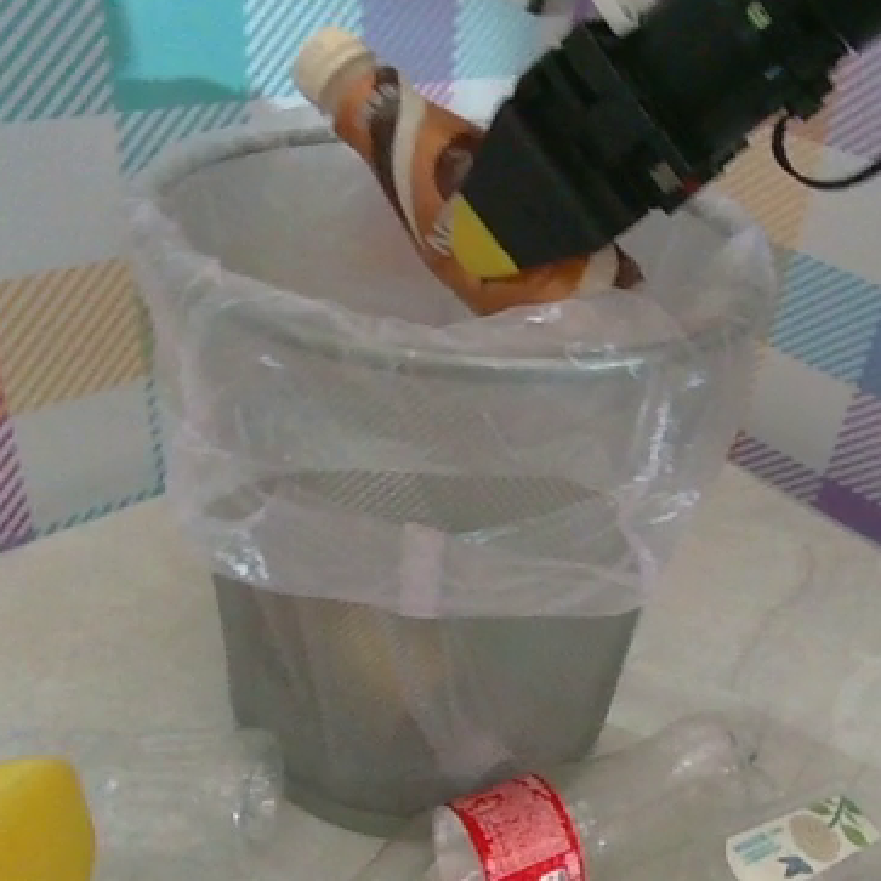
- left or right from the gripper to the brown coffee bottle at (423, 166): left
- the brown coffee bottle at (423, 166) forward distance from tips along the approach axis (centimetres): 30.7
